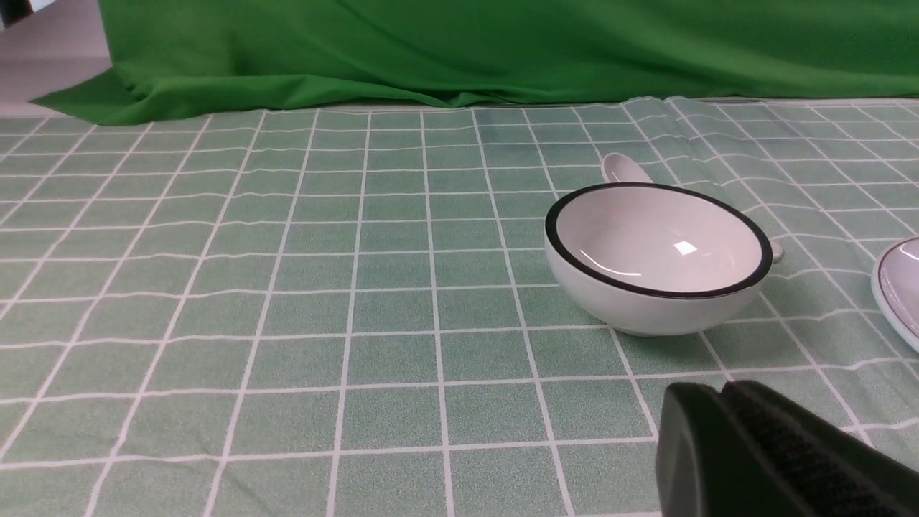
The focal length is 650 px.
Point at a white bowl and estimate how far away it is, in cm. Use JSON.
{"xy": [656, 259], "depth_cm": 36.7}
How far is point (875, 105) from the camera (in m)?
0.643
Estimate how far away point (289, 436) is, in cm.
29.0
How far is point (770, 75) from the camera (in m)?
0.633
